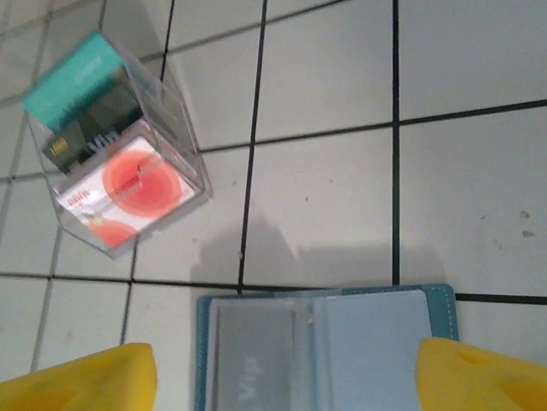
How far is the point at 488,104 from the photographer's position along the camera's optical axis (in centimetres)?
21.8

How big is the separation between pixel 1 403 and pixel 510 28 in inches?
10.67

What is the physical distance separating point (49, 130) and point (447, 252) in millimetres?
295

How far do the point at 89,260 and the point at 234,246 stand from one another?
0.144 m

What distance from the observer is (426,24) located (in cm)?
24.8

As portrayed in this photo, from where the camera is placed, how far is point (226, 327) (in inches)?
9.69

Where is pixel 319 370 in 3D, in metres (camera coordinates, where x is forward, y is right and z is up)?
(0.213, 0.025, -0.089)

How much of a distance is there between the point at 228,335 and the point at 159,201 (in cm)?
10.8

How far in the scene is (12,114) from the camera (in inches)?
18.03

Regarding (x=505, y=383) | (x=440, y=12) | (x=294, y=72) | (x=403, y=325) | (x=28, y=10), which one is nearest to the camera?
(x=505, y=383)

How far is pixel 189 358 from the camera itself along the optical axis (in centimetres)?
26.6

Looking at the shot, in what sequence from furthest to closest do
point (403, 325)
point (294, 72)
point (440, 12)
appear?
1. point (294, 72)
2. point (440, 12)
3. point (403, 325)

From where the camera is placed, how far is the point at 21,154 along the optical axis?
1.403 feet

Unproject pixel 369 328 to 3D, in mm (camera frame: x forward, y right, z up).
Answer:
(210, 51, -65)

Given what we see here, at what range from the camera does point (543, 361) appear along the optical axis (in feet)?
0.586

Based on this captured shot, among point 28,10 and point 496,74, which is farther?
point 28,10

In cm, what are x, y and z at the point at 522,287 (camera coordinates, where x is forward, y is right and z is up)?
(19.0, 11.9, -3.9)

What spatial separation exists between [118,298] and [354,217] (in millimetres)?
194

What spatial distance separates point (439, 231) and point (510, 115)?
7.2cm

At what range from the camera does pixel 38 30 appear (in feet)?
1.577

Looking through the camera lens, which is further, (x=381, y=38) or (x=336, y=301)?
(x=381, y=38)

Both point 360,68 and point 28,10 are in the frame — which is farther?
point 28,10

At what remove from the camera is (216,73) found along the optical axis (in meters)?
0.322
